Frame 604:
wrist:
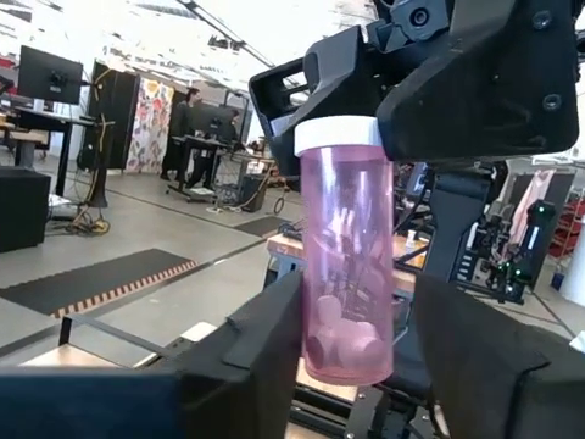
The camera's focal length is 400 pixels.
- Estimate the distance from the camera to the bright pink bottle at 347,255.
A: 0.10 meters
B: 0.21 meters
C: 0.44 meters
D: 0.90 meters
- A
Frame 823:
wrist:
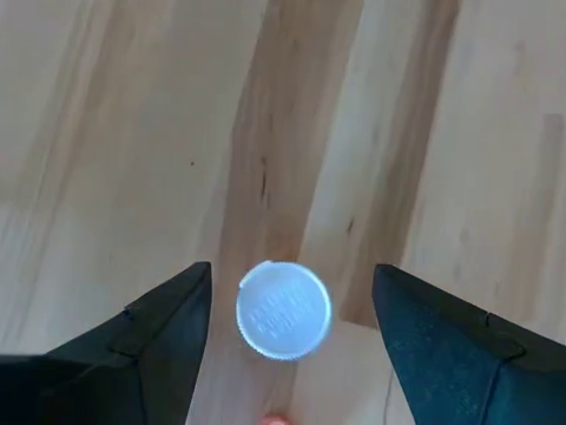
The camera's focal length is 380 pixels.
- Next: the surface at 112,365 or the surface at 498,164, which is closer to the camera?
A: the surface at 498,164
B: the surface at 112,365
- B
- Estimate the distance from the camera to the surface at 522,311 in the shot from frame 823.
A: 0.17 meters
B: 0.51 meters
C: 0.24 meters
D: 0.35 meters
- A
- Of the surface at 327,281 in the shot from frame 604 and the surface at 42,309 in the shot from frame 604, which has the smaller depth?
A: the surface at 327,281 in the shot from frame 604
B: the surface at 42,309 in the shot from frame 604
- A
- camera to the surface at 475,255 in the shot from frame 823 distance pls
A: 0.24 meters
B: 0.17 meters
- B
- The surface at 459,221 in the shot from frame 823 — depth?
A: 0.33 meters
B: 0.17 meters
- B
